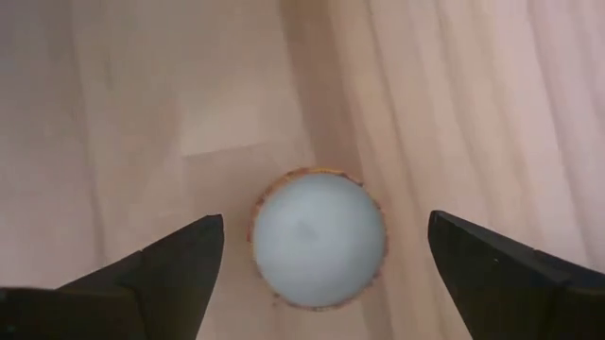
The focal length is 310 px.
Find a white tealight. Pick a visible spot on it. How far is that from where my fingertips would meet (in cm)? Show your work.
Where the fingertips would meet: at (329, 224), depth ≈ 10.9 cm
White tealight: at (319, 235), depth ≈ 13.0 cm
Ahead = object depth - fingertip depth = 13.0 - 10.9 = 2.1 cm
Right of the fingertips ≈ -0.2 cm
Down from the fingertips ≈ 0.8 cm
Straight-line distance = √(ahead² + right² + down²) = √(2.1² + (-0.2)² + 0.8²) = 2.3 cm
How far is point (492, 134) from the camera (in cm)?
17.0
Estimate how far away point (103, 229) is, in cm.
15.7
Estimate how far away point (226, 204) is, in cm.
16.1
